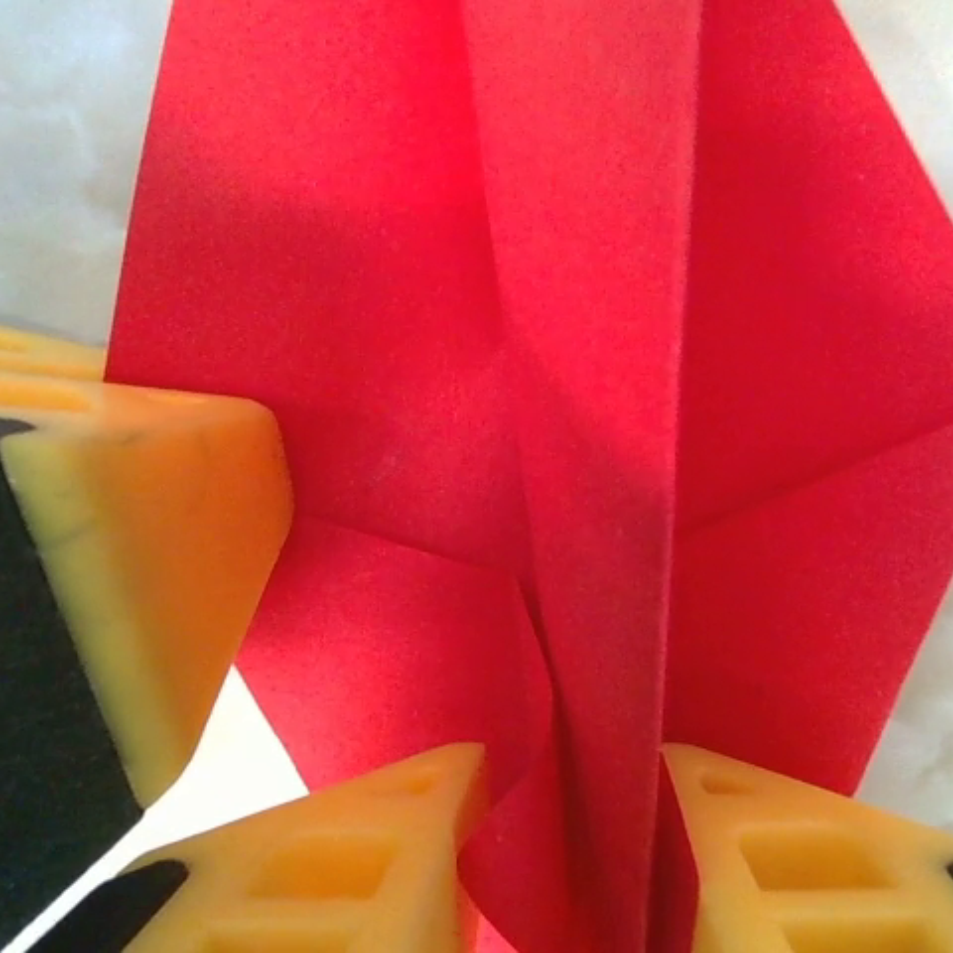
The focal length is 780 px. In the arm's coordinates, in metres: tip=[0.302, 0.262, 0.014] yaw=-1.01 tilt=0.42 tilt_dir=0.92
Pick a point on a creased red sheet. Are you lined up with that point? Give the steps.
Creased red sheet: at (566, 515)
Where the gripper would land: (569, 779)
Gap right in the picture ≈ 0.000 m
Gap up in the picture ≈ 0.032 m
Picture right, in the arm's axes = (cos(yaw), sin(yaw)) = (cos(-1.01), sin(-1.01)) = (0.532, -0.847)
Picture up, in the arm's axes = (-sin(yaw), cos(yaw)) = (0.847, 0.532)
Move = gap right * picture right + gap up * picture up = 0.000 * (0.532, -0.847) + 0.032 * (0.847, 0.532) = (0.027, 0.017) m
Target = tip + move = (0.302, 0.262) + (0.027, 0.017) = (0.329, 0.279) m
Length of the move = sqrt(0.027^2 + 0.017^2) = 0.032 m
Lined up (within 0.02 m)? 0.032 >= 0.02, so no
